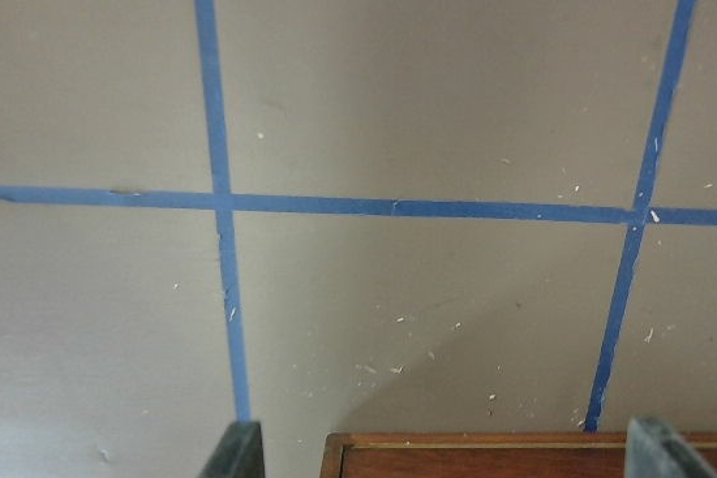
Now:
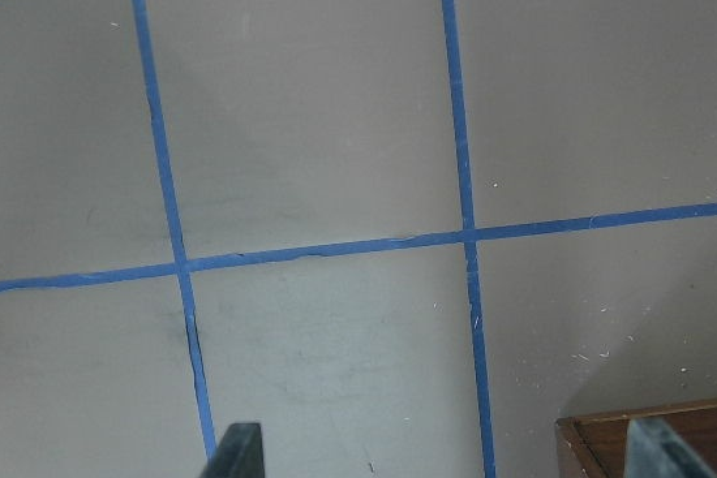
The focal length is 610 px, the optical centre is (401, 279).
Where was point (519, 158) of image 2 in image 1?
[298, 102]
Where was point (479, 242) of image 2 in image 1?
[236, 213]
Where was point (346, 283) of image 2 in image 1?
[49, 242]
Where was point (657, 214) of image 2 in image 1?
[487, 208]
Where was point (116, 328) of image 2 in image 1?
out of view
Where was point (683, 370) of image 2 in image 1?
[491, 398]
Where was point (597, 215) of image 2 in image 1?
[404, 199]
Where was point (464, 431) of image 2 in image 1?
[215, 433]
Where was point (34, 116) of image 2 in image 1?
out of view
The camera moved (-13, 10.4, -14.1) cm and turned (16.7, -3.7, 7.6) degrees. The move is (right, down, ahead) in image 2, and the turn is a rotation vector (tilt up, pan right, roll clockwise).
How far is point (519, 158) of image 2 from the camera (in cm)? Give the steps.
Same point in image 1: (298, 102)
Lens distortion: small
With the camera's turn undone = (298, 102) rotated by (-16.7, 3.7, -7.6) degrees = (331, 297)
Disparity in x = 331 - 519 = -188 px
Pixels from centre = 331 - 401 = -70 px
Depth = (focal length * move right - pixels from centre * move ahead) / disparity = (610 * (-13) - (-70) * (-14.1)) / (-188) = (-7930 - 987) / (-188) = -8917 / (-188) = 47.4 cm
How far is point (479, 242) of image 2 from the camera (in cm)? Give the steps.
Same point in image 1: (236, 213)
Lens distortion: small
With the camera's turn undone = (236, 213) rotated by (-16.7, 3.7, -7.6) degrees = (280, 412)
Disparity in x = 280 - 479 = -199 px
Pixels from centre = 280 - 401 = -121 px
Depth = (focal length * move right - pixels from centre * move ahead) / disparity = (610 * (-13) - (-121) * (-14.1)) / (-199) = (-7930 - 1706.1) / (-199) = -9636.1 / (-199) = 48.4 cm
